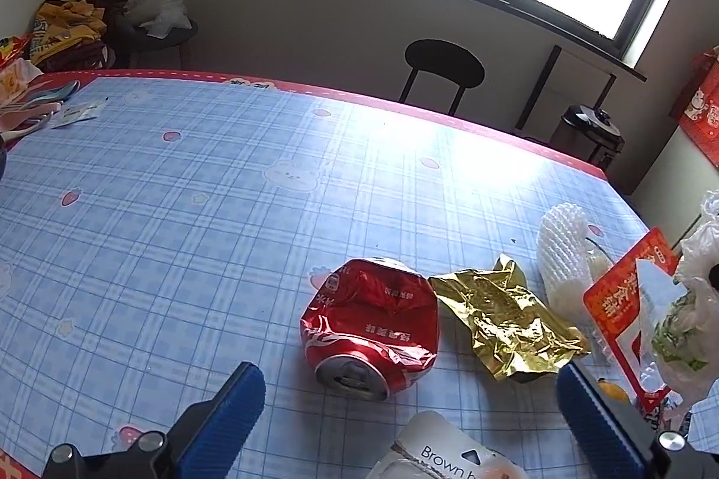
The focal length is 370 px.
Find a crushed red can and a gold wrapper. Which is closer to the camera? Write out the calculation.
Crushed red can: pixel (370, 324), depth: about 26.1 cm
Gold wrapper: pixel (518, 338), depth: about 29.5 cm
Depths: 26.1 < 29.5
Closer: crushed red can
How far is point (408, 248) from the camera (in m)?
0.362
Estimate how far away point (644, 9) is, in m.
1.149
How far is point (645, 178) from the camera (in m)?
1.612
